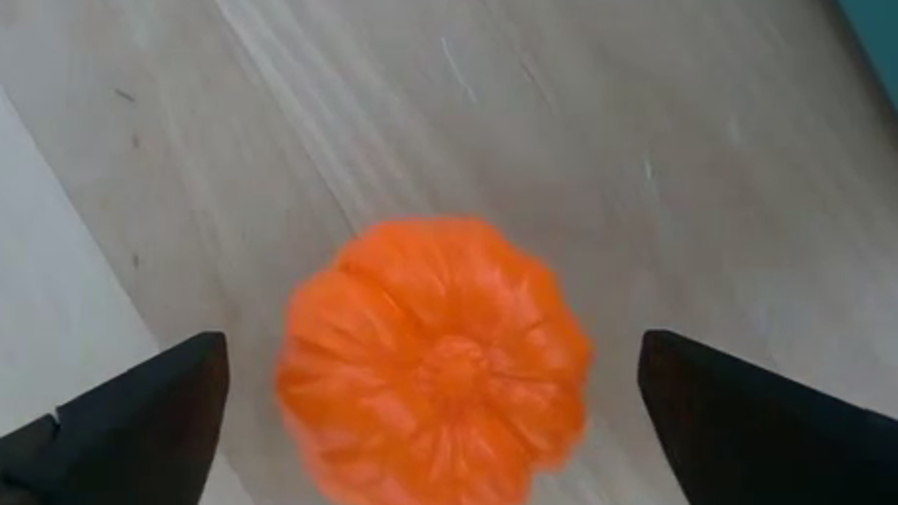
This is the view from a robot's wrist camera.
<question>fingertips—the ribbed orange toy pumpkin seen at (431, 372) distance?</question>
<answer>Roughly 0.018 metres.</answer>
